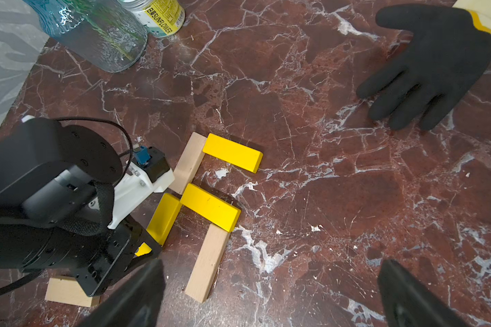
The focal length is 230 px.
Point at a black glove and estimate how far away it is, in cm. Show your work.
Position in the image: (427, 79)
Edges: (382, 8), (479, 77)
Span in the image = sqrt((479 - 382)^2 + (77 - 8)^2) = 119 px
True span ≈ 14.6 cm
Depth = focal length * true span / span in the image = 230 * 14.6 / 119 = 28.2 cm
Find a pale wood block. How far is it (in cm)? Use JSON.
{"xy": [217, 237], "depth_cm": 32.2}
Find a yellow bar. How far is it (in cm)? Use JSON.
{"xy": [221, 147], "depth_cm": 35.7}
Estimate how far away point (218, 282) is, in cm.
32.0
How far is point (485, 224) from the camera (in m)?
0.269
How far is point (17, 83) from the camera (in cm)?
57.0
